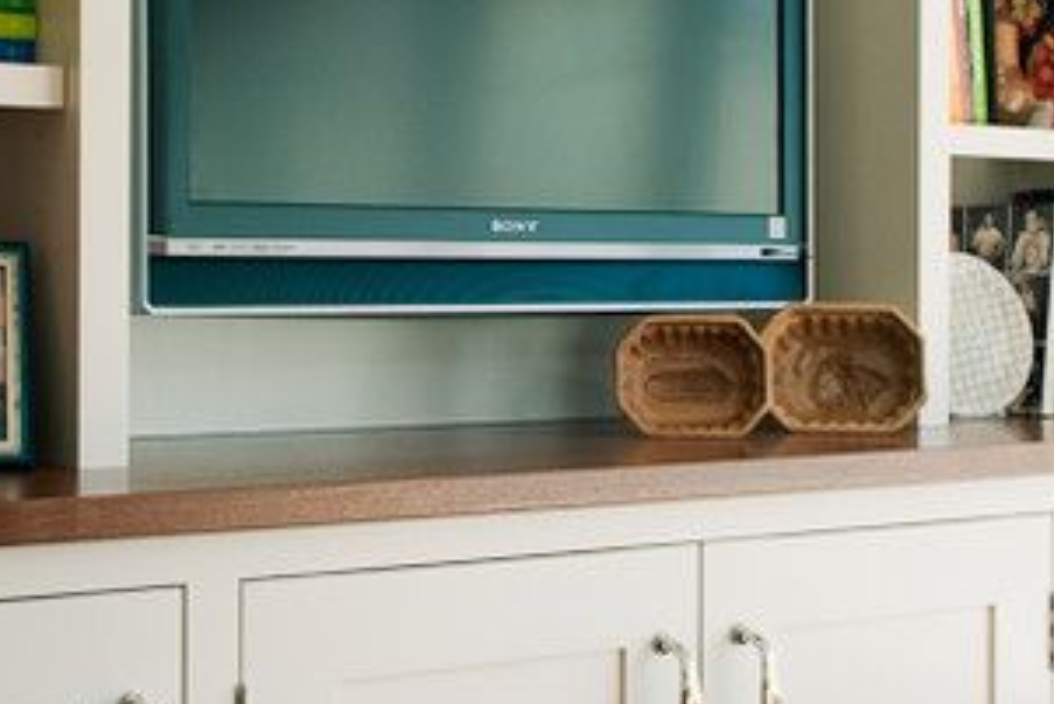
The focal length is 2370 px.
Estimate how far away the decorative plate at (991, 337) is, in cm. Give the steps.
Edges: (982, 258), (982, 422)
Physical span ≈ 20.3 cm
Span in the image = 422 - 258 = 164 px
Depth = focal length · physical span / span in the image = 2370 · 20.3 / 164 = 293.4 cm
